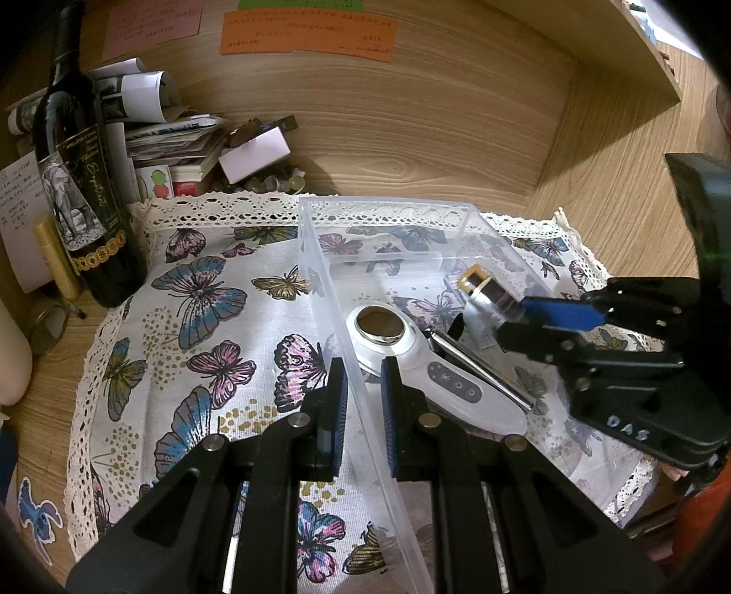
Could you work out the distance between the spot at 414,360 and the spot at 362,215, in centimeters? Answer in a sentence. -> Measured point to point, the spot at 414,360 and the spot at 362,215 are 13.3 centimeters apart.
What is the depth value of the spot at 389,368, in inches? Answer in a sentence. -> The depth of the spot at 389,368 is 4.3 inches.
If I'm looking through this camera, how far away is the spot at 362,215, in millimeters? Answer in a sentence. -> The camera sees the spot at 362,215 at a depth of 237 millimeters.
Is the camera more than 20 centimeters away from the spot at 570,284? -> yep
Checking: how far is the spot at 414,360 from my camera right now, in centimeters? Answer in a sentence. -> The range from the camera to the spot at 414,360 is 16.8 centimeters.
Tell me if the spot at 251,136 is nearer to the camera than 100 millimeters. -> nope
